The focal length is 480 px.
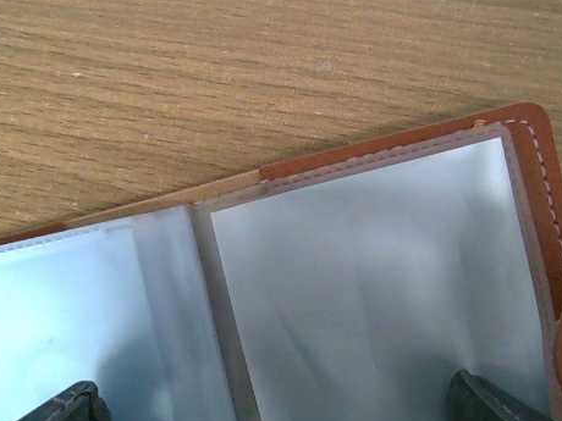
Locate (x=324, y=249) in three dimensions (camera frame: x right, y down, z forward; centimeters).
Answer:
(0.9, 0.8, 9.6)

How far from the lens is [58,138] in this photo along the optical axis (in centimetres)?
10.9

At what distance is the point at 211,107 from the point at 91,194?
33 millimetres

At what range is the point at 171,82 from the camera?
0.357ft

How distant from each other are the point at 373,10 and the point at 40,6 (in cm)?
7.6

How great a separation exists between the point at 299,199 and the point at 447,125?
3.5 centimetres

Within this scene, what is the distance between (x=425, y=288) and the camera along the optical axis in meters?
0.094

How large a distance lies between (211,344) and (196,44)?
0.066 m

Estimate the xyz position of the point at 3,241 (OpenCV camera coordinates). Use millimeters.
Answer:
(-63, 7, 106)

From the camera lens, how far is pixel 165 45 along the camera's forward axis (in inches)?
4.33

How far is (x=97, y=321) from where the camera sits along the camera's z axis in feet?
0.309

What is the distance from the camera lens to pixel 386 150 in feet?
0.327

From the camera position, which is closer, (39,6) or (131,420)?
(131,420)

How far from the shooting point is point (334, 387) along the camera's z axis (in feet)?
0.304

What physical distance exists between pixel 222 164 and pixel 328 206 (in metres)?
0.026

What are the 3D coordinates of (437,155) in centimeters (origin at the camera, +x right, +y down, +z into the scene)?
(3.2, -1.1, 9.8)

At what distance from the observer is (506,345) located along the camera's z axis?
93 millimetres

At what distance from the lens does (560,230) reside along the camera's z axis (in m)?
0.097
